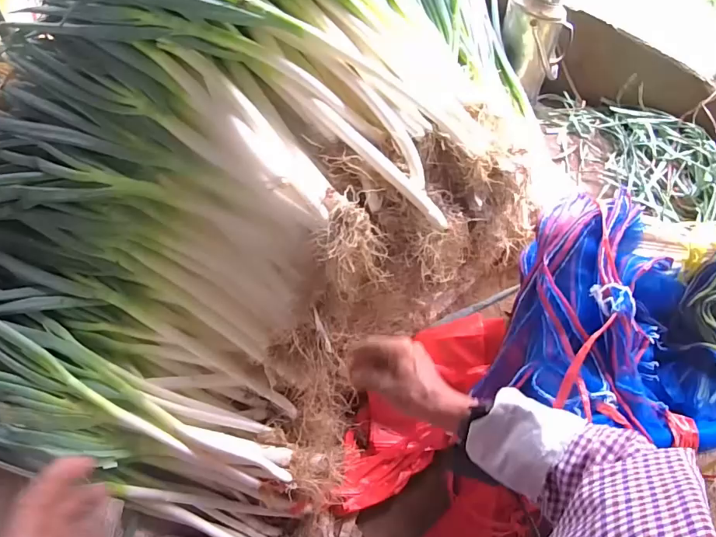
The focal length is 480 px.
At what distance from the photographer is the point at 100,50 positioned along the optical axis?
73.0cm

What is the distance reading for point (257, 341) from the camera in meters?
0.731

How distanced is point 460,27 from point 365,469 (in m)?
0.931

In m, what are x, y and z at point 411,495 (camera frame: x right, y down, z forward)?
(0.108, 0.405, 0.795)

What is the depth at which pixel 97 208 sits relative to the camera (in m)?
0.736

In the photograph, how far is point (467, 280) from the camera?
1.013 meters

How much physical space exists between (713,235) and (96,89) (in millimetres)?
1242

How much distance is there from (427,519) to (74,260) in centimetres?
80.6

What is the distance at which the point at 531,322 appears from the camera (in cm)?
70.1

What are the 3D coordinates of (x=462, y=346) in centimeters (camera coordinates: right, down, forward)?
(19.5, 14.0, 86.0)

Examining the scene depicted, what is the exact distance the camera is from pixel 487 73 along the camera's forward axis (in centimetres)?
98.7

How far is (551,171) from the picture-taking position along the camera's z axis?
1145 millimetres

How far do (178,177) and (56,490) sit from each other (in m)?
0.568

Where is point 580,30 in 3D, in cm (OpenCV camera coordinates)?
(62.7, -64.6, 108.7)

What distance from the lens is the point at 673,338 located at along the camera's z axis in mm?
827

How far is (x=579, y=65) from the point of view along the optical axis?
1.213m

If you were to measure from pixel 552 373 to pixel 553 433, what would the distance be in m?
0.258

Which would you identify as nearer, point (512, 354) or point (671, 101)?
point (512, 354)

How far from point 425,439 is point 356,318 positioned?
0.854 feet
